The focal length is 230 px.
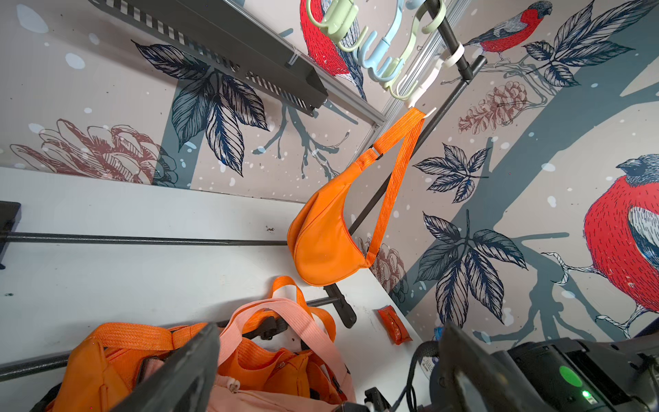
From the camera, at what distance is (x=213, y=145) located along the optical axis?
0.637 metres

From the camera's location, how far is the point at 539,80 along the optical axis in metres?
0.577

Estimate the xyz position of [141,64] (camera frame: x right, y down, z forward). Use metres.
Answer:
(-0.373, -0.257, 0.461)

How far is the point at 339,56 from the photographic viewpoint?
2.235 ft

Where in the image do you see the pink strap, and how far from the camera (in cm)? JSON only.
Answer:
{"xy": [313, 338], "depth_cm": 41.2}

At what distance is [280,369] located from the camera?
0.384 metres

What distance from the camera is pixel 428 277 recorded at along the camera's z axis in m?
0.741

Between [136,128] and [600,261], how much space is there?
1050 millimetres

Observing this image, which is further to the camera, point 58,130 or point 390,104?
point 390,104

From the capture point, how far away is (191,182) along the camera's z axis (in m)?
0.659

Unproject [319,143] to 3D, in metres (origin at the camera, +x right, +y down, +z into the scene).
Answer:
(-0.030, -0.197, 0.840)

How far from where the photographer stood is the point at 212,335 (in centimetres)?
8.9

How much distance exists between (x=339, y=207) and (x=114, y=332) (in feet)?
1.206

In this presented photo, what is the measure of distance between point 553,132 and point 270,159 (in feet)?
2.497

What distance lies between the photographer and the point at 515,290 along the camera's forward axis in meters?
0.585

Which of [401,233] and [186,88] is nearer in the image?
[186,88]

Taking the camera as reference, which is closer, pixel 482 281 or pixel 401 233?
pixel 482 281

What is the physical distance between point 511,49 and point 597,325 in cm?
65.5
